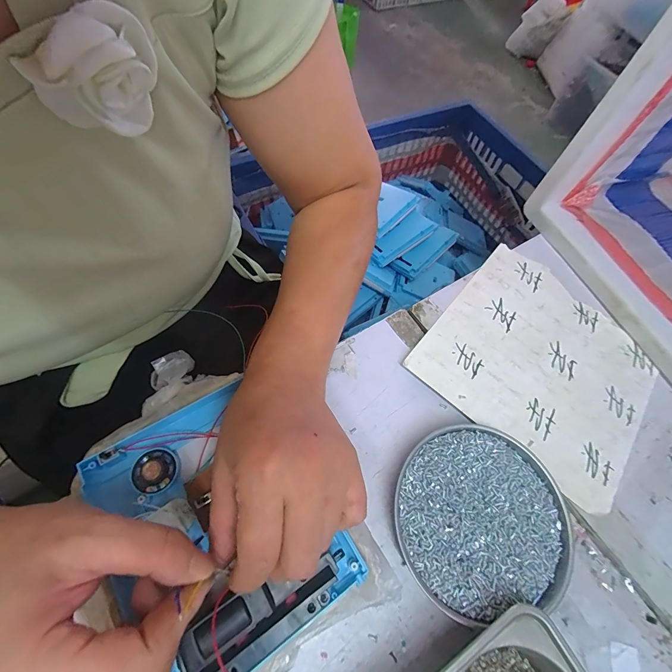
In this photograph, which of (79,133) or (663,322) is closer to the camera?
(79,133)

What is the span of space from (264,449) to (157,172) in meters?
0.170

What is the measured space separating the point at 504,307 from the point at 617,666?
0.300m

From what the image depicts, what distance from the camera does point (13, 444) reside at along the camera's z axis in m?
0.353

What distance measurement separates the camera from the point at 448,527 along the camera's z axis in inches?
10.36

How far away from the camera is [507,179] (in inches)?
39.83

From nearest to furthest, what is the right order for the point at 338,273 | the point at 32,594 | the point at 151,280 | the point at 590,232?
the point at 32,594, the point at 151,280, the point at 338,273, the point at 590,232

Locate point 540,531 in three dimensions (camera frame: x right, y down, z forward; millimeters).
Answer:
(159, 152, 262)

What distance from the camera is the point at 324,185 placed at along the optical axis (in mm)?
285

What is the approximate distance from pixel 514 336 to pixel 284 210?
0.671m

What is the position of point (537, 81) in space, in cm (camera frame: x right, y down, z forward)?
(119.6, -150.9, 200.3)

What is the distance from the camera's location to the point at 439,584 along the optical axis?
0.795 ft

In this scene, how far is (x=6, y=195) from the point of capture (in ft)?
0.540

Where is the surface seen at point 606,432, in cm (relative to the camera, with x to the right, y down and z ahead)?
(25.5, 9.0, 31.9)

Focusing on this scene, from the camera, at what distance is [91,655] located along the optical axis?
4.96 inches

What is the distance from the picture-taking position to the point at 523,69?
2082 mm

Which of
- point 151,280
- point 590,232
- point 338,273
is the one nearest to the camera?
point 151,280

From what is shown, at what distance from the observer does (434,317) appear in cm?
35.9

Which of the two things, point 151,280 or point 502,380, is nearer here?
point 151,280

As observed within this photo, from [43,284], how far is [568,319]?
1.528 ft

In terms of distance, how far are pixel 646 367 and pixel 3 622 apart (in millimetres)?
516

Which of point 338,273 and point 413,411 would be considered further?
point 413,411

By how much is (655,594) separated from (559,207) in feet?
1.324
